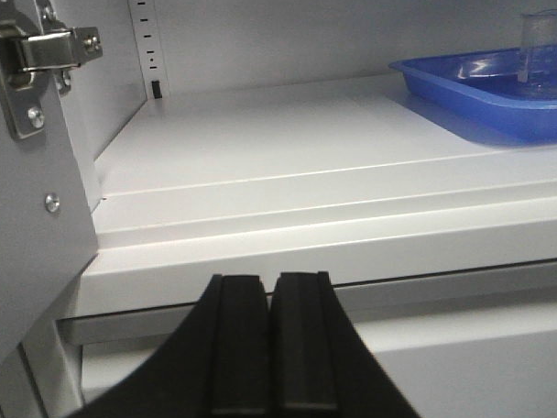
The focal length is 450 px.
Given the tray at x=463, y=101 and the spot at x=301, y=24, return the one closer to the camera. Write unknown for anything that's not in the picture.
tray at x=463, y=101

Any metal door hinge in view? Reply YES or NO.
YES

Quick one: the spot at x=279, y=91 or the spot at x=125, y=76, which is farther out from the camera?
spot at x=279, y=91

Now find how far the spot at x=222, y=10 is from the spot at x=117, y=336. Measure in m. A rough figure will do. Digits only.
0.47

